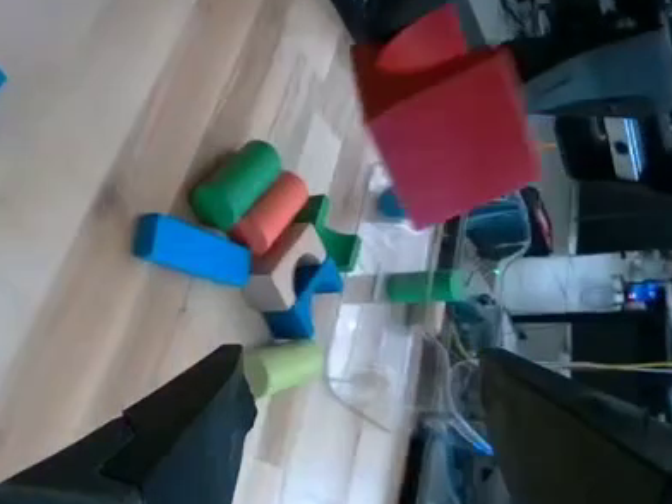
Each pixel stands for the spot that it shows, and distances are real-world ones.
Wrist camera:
The estimated distance from pixel (50, 184) to pixel (371, 405) is 33.6 centimetres.
Pixel (623, 439) is at a depth of 6.7 centimetres.
Seen from the camera, of pixel (549, 451) and pixel (371, 405) the further one is pixel (371, 405).
The vector from pixel (563, 12) to pixel (623, 439) has a length of 17.0 centimetres.
